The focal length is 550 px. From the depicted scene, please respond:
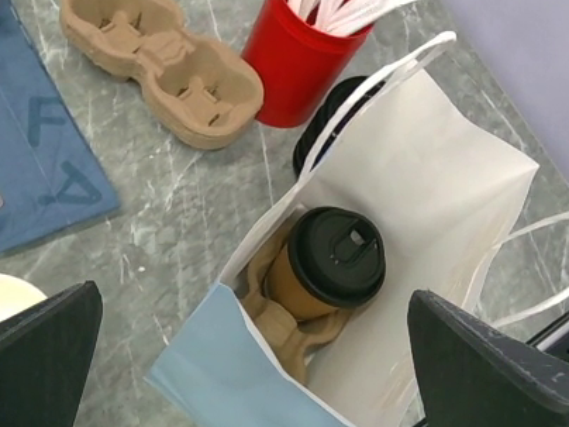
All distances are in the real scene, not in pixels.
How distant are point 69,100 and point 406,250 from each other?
0.364 metres

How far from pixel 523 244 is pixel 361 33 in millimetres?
349

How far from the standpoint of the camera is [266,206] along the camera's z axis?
23.16 inches

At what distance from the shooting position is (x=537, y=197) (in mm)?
748

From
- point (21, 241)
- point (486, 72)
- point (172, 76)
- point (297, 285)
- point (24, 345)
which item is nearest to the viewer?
point (24, 345)

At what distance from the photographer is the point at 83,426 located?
1.442ft

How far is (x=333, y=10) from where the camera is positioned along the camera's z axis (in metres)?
0.568

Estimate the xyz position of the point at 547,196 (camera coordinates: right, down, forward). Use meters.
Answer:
(0.359, -0.023, 0.757)

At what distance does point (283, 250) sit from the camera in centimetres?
46.3

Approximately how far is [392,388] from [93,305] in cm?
19.7

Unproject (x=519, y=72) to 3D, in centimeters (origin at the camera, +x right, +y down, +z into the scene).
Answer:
(35.1, -21.1, 83.6)

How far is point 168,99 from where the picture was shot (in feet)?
1.710

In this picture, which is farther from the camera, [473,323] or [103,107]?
[103,107]

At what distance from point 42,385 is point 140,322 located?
0.392 metres

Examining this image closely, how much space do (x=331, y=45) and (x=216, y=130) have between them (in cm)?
13.4

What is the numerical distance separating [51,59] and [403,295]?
424mm

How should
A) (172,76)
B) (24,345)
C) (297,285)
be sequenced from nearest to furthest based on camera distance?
1. (24,345)
2. (297,285)
3. (172,76)

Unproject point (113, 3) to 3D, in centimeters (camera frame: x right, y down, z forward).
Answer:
(-17.9, -21.9, 57.7)

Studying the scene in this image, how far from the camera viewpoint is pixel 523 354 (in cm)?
9.8

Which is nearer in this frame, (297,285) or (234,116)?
(297,285)

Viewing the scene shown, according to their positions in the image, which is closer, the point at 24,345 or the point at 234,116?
the point at 24,345

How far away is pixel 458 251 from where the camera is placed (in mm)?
384

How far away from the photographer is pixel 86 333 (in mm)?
137
